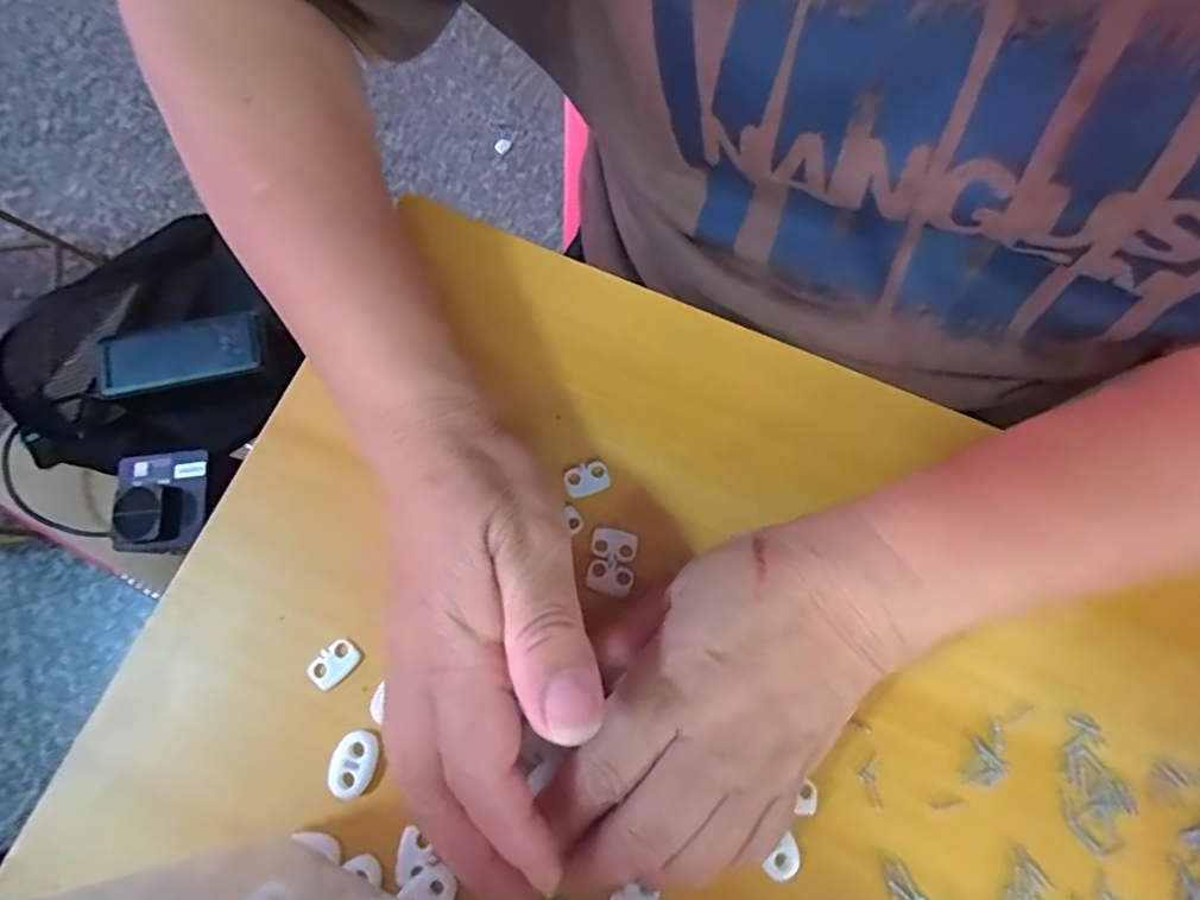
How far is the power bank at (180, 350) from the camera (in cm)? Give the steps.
Endpoints: (99, 370), (261, 339)
True size ≈ 13.4 cm
Size in pixels = √((261 − 99)² + (370 − 339)²) = 165 px
Focal length ≈ 660 px
Distance = focal length × true size / size in pixels = 660 × 13.4 / 165 = 53.6 cm
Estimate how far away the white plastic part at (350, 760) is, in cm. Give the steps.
Endpoints: (367, 730), (339, 799)
True size ≈ 2.7 cm
Size in pixels = √((367 − 339)² + (799 − 730)²) = 74 px
Distance = focal length × true size / size in pixels = 660 × 2.7 / 74 = 24.1 cm
